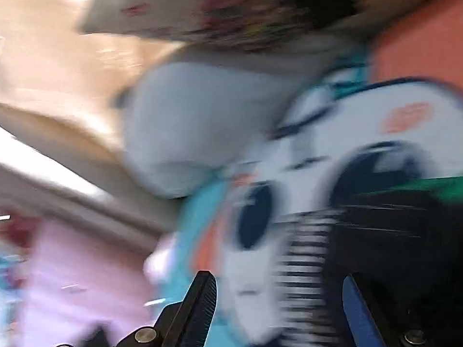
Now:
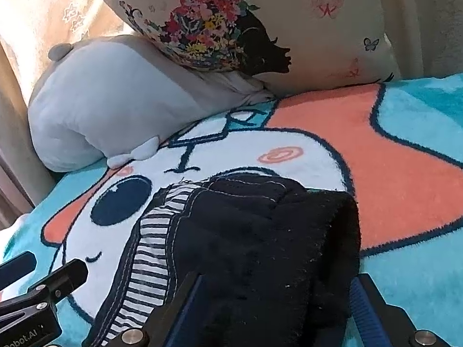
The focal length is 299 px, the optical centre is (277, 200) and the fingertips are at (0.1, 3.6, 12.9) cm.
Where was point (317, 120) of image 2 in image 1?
[427, 57]
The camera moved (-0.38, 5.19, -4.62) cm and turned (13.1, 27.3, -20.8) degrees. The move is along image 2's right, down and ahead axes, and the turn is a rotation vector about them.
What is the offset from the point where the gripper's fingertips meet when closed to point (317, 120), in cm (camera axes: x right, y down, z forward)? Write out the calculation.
Same point in image 1: (427, 57)
Lens distortion: too large to triangulate
Depth ~ 30.9 cm
Right of the camera ~ 4.3 cm
Down from the camera ~ -8.5 cm
From the fingertips = (right, down, depth) - fingertips = (4.3, -8.5, 30.9) - (0.1, 3.6, 12.9) = (4.2, -12.1, 18.0) cm
Between the fingers? no
